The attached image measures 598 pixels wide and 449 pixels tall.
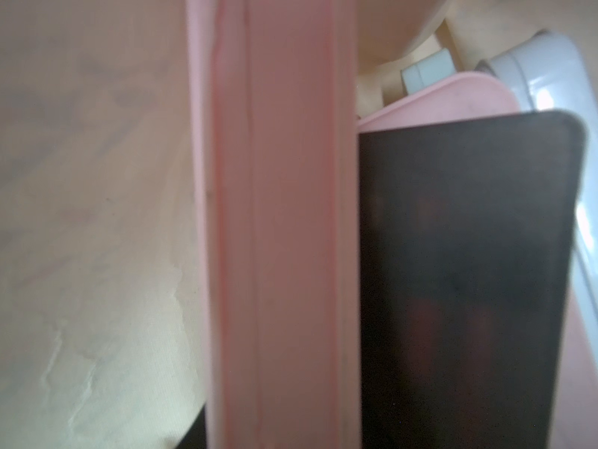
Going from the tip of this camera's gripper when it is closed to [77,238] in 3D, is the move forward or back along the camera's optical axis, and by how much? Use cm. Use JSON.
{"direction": "forward", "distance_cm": 2.1}

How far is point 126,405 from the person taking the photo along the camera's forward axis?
4.76 inches

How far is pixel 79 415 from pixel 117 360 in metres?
0.025

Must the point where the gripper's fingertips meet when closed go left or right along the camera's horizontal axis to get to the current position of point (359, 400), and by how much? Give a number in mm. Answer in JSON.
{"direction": "right", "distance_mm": 19}

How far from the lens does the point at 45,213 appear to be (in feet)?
0.368

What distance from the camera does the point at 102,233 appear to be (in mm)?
122

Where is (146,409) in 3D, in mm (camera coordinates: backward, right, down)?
(-125, -78, 88)

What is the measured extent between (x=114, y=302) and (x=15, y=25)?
0.138 meters

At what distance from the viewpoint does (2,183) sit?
4.17 inches

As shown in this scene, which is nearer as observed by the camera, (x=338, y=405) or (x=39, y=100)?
(x=338, y=405)

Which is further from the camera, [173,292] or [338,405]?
[173,292]

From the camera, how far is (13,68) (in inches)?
4.39

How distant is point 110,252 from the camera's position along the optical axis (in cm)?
12.3

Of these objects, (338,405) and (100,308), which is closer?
(338,405)

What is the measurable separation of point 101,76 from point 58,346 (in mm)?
129

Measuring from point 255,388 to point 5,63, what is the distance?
0.178 metres

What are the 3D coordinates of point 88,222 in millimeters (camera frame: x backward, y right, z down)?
(-119, -106, -1)

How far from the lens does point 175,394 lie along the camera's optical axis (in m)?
0.131

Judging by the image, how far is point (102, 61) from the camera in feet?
0.425

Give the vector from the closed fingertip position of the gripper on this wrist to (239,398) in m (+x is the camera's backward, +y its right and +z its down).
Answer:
(0.041, -0.007, -0.013)

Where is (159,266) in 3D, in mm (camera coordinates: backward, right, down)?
(-131, -76, 21)

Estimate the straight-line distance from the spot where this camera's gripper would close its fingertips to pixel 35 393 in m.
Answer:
0.114

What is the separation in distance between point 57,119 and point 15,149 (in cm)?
2.2

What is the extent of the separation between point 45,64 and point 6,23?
0.023m

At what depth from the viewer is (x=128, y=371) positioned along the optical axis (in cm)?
12.3
